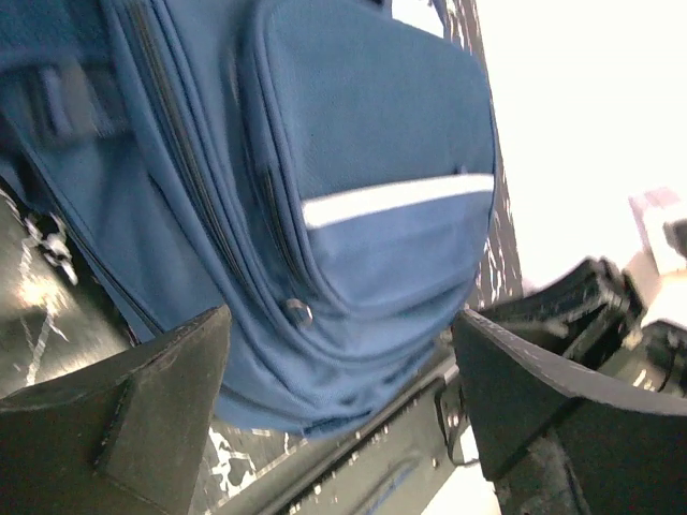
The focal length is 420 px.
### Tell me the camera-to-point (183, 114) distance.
It's 162 millimeters away.

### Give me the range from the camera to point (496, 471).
The camera is 107 millimeters from point (496, 471).

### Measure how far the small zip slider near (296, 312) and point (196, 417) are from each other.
About 87 millimeters.

